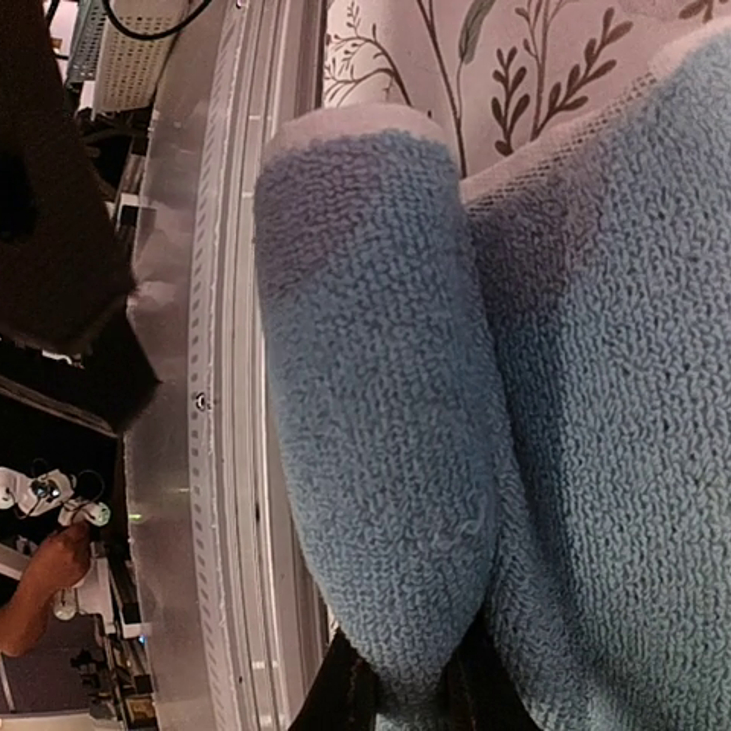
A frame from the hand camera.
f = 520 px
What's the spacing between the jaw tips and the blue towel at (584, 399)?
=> Roughly 2.2 inches.
